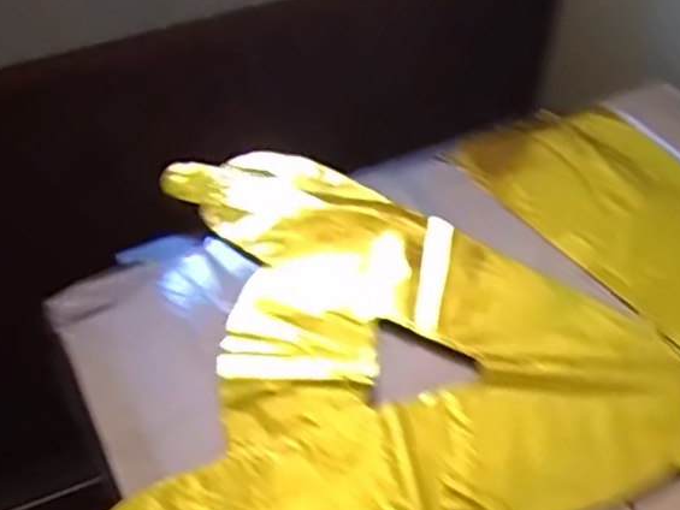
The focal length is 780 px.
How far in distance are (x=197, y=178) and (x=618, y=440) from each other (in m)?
0.368

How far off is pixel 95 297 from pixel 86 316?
1.6cm

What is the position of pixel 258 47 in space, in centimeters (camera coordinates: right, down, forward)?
(-10.6, -26.3, 102.2)

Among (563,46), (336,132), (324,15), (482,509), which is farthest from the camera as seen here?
(336,132)

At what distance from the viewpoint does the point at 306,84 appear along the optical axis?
110.2 centimetres

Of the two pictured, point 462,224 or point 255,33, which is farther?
point 255,33

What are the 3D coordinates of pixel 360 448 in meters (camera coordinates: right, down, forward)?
(0.012, 0.113, 0.453)

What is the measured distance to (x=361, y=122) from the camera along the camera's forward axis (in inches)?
46.21

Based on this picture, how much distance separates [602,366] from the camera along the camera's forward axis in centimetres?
49.9

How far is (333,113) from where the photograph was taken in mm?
1148

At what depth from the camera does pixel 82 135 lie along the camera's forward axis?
0.957 metres

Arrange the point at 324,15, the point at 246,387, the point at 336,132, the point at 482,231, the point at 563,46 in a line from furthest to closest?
the point at 336,132
the point at 324,15
the point at 563,46
the point at 482,231
the point at 246,387

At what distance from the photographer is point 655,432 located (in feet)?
1.525

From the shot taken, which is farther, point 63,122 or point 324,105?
point 324,105

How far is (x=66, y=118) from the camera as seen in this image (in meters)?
0.925

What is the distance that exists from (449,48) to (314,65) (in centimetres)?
20.9

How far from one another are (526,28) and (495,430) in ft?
2.800

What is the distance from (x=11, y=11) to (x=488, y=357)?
548mm

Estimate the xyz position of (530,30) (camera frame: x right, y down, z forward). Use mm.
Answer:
(272, -320, 1184)

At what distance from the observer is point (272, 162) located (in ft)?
2.162

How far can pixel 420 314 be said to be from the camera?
53.2 cm

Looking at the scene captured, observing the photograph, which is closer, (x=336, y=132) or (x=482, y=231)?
(x=482, y=231)

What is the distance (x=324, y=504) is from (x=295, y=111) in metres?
0.781
